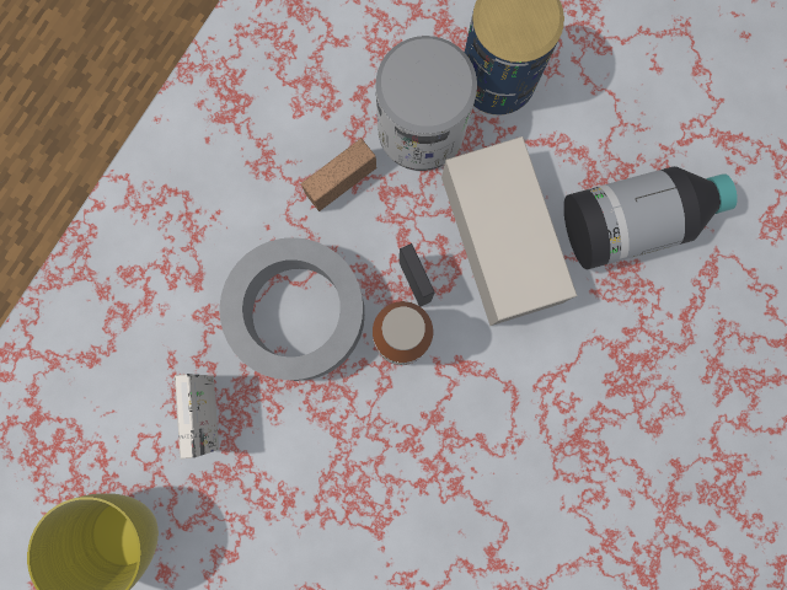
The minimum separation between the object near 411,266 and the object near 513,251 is 4.1 centimeters.
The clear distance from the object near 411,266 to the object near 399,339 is 0.7 centimeters.
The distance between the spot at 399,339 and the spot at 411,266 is 7.3 centimeters.
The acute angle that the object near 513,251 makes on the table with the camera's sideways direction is 73 deg.
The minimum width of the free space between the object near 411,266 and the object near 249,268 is 3.9 centimeters.
